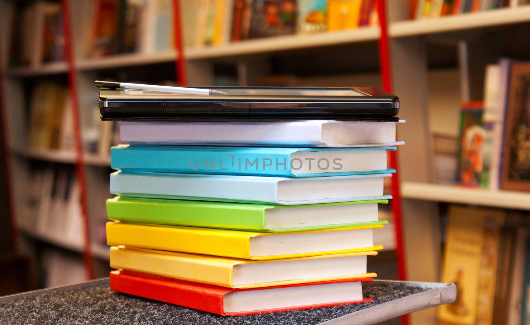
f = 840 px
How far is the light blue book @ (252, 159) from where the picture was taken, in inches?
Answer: 27.3 inches.
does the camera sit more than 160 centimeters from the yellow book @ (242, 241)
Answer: No.
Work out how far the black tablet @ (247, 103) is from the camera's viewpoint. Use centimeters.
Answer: 68.6 centimeters.
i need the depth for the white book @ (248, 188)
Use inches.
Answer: 27.0 inches.
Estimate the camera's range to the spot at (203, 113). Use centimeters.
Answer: 69.7 centimeters.
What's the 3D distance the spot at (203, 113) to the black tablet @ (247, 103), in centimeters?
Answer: 3.9 centimeters.
